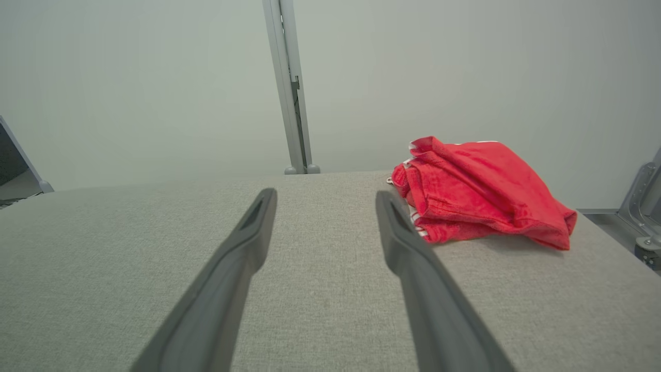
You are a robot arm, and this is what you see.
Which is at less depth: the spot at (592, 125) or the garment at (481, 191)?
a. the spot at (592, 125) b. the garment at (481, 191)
b
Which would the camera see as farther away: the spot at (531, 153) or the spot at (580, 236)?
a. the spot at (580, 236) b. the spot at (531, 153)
b
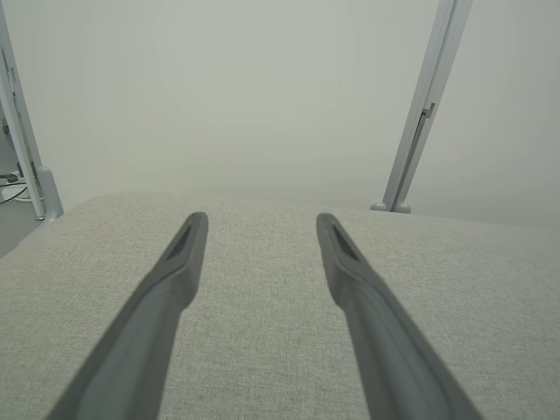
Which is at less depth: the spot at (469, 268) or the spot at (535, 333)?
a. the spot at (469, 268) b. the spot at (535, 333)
b
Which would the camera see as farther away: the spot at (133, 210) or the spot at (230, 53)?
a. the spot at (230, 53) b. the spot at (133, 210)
a
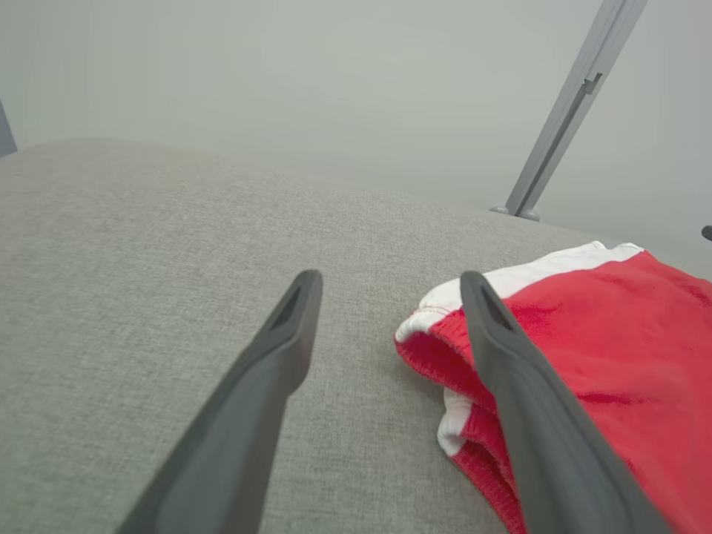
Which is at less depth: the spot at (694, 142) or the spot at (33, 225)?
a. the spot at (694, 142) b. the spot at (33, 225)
b
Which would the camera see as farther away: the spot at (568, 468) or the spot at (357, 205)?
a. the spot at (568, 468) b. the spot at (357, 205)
b
